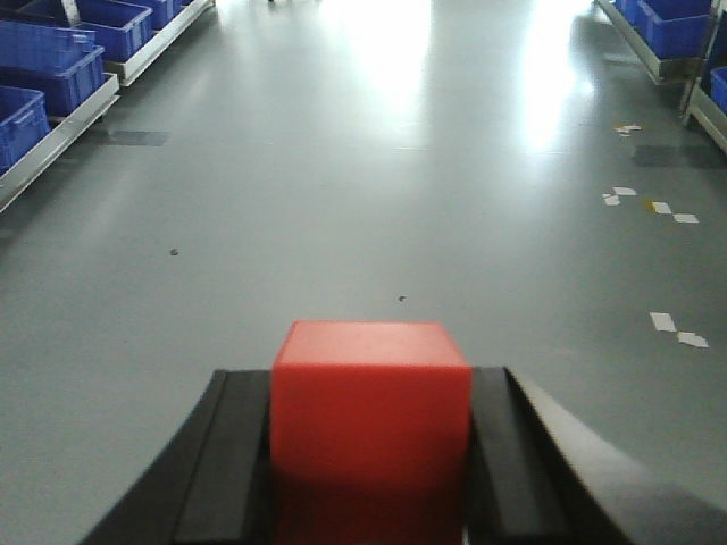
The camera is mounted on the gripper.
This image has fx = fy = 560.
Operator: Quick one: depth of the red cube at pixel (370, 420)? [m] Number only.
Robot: 0.09
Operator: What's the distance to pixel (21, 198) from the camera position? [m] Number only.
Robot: 2.09
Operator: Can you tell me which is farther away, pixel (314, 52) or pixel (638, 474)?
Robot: pixel (314, 52)
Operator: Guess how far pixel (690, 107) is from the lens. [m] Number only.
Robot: 2.34
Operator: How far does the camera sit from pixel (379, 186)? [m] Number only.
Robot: 2.09
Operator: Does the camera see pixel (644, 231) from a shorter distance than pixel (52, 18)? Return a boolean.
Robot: True
